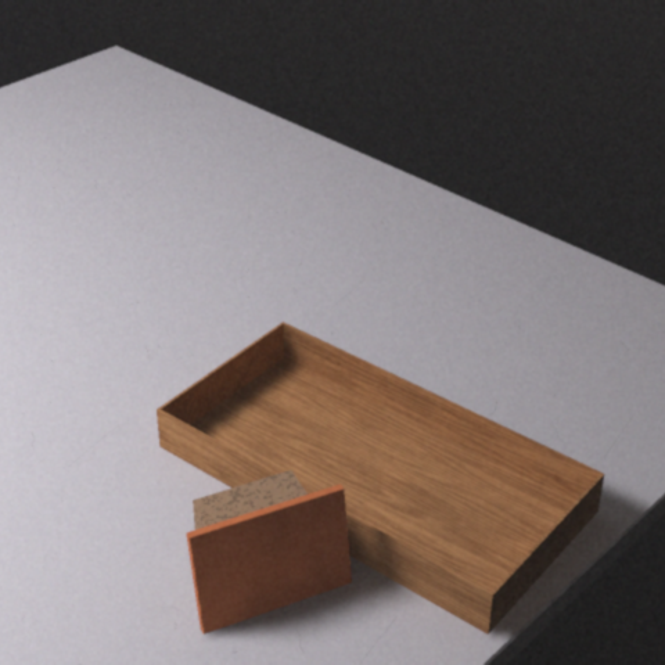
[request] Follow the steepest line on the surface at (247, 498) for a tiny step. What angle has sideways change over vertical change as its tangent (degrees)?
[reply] 90°.
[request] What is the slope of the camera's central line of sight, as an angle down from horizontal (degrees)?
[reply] 36°.
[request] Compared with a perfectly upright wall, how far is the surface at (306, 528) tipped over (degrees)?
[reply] 11°.
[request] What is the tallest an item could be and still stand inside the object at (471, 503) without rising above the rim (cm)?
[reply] 4.4 cm.
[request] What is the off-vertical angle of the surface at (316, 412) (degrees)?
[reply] 90°.
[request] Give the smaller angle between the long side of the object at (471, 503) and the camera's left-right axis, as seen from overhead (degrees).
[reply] 38°.
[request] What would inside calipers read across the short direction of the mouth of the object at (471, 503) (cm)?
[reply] 18.1 cm.
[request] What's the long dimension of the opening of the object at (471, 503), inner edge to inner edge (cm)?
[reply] 37.3 cm.
